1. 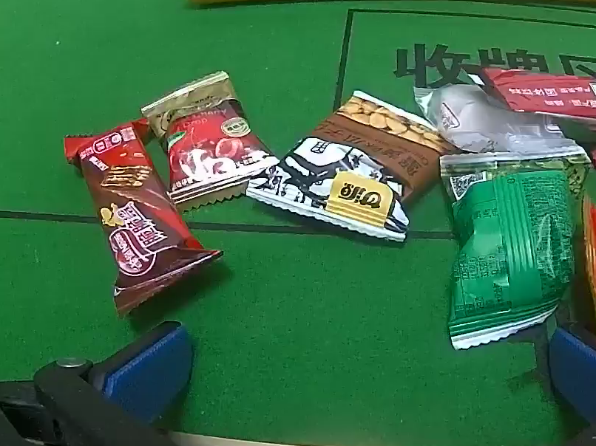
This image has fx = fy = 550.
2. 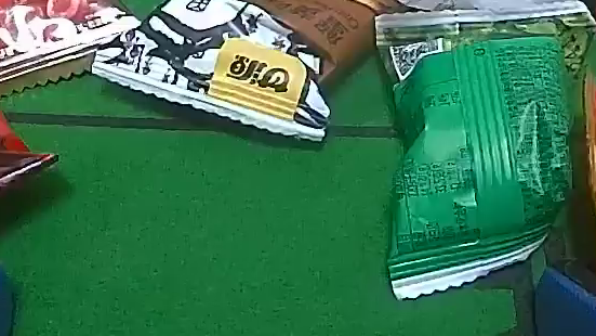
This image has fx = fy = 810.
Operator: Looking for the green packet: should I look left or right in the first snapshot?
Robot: Right
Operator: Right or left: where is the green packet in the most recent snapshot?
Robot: Right
